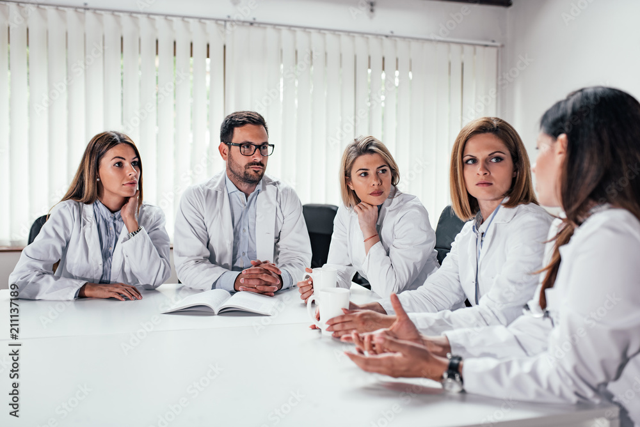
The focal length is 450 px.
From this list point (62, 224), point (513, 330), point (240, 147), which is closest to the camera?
point (513, 330)

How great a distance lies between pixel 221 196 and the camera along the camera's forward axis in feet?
7.38

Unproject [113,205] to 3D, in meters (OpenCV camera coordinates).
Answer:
(-0.95, -0.04, 2.06)

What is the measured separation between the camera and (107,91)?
3.36 m

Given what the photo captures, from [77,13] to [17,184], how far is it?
1.33 metres

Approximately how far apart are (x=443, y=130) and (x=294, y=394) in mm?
3506

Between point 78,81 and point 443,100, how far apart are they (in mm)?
2989

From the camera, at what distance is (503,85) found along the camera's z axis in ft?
13.6

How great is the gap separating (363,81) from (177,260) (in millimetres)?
2446

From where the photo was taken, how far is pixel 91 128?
11.0 ft

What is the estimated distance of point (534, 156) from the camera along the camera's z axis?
12.4 ft

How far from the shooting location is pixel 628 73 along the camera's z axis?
2910 millimetres

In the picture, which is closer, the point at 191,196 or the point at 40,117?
the point at 191,196

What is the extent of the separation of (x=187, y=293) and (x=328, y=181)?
6.90ft

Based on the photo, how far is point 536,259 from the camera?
1354mm

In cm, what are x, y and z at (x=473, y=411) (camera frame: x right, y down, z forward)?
(28, 37, 83)

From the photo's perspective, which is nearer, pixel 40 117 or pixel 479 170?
pixel 479 170

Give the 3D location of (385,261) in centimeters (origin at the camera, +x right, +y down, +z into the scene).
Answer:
(27, 20, 187)

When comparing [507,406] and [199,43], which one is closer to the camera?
[507,406]

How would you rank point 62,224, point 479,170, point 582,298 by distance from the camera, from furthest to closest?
point 62,224, point 479,170, point 582,298

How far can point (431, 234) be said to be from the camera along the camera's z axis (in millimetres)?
1992

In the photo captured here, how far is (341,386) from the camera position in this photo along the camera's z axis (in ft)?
3.06

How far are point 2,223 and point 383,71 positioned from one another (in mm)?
3213
